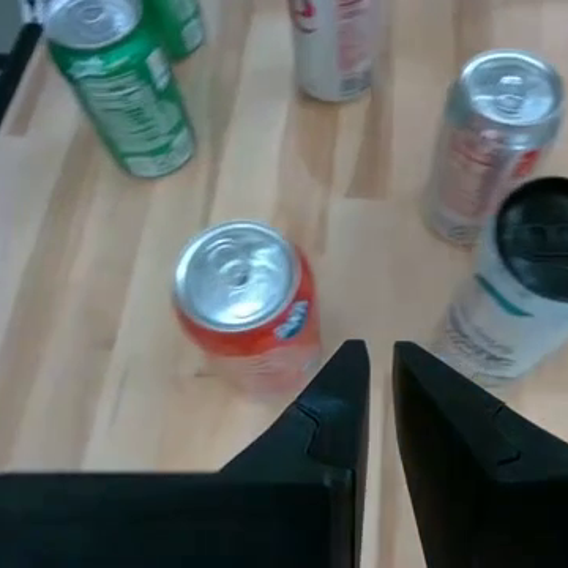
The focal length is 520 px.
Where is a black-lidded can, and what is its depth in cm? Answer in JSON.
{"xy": [557, 245], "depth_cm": 19.0}
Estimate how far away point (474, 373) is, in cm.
27.7
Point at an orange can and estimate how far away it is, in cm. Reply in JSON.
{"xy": [245, 294], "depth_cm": 22.1}
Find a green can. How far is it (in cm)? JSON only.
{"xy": [182, 24], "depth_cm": 41.1}
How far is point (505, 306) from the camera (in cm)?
20.0
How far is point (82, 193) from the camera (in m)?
0.385
